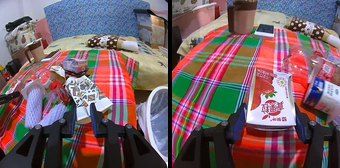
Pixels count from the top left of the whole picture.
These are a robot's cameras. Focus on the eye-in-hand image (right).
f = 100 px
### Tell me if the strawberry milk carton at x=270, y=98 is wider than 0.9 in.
yes

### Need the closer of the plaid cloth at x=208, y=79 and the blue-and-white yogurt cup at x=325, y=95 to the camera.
blue-and-white yogurt cup

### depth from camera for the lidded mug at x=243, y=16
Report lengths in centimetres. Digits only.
25.2

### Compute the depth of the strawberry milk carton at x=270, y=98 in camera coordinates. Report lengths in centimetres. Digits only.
10.2

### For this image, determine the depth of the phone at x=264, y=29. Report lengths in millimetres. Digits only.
330

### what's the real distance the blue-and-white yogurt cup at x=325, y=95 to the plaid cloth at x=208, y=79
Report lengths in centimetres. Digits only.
20.2

